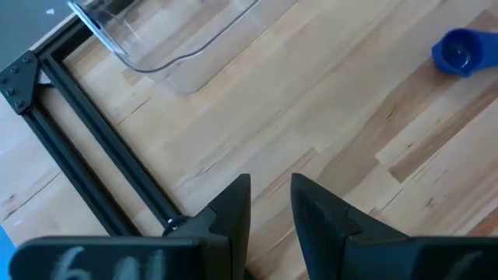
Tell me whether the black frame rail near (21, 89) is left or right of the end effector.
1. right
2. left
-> 2. left
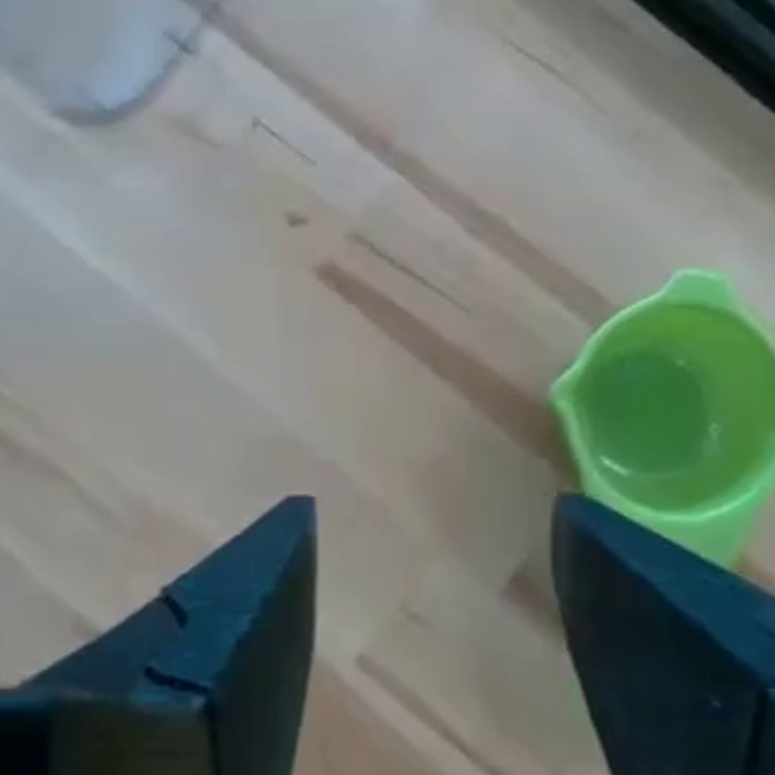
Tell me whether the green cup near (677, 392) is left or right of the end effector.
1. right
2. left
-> 1. right
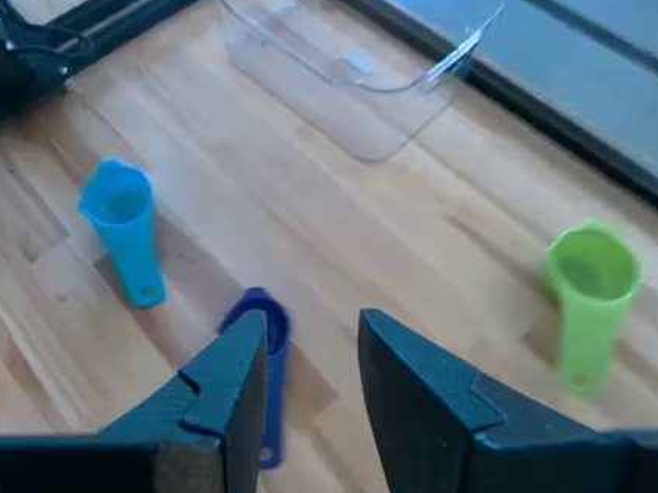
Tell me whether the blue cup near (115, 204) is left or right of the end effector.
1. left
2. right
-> 1. left
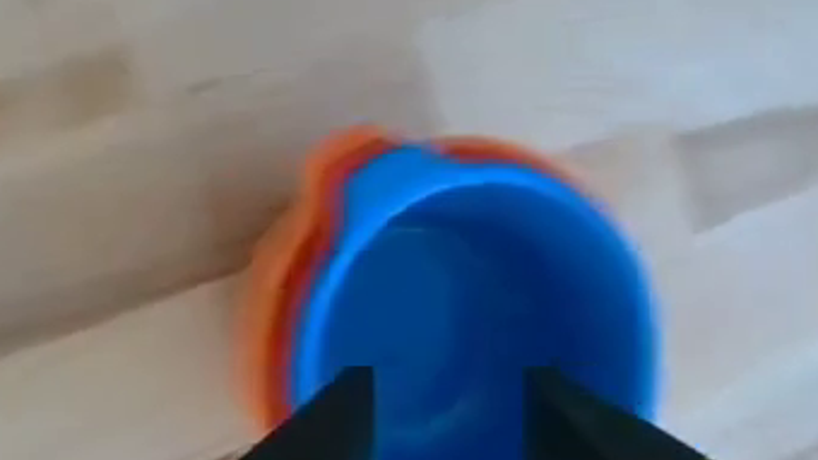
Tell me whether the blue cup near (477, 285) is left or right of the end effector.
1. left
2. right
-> 2. right
